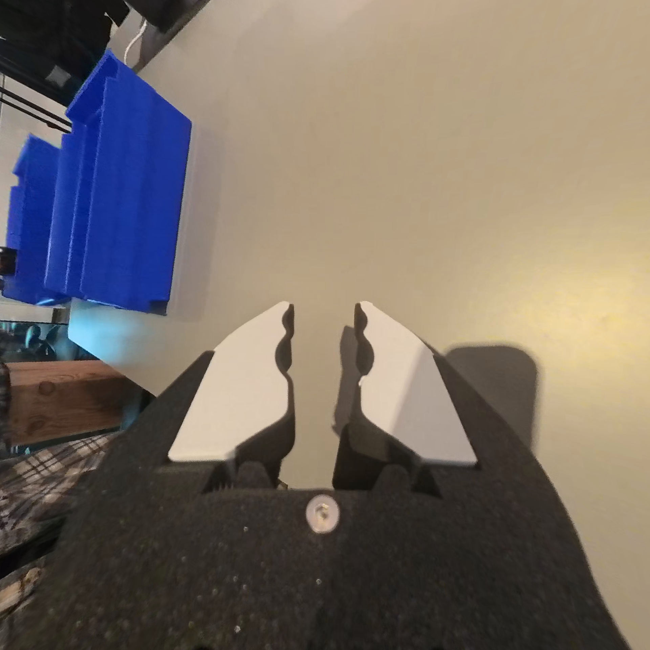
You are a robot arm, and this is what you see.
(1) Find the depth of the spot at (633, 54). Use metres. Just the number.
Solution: 0.133
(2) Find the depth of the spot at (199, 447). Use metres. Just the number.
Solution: 0.064
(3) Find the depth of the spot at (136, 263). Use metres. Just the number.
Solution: 0.353
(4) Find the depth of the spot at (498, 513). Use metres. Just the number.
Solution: 0.053
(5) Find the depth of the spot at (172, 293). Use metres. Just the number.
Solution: 0.395
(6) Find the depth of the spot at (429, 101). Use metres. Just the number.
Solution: 0.191
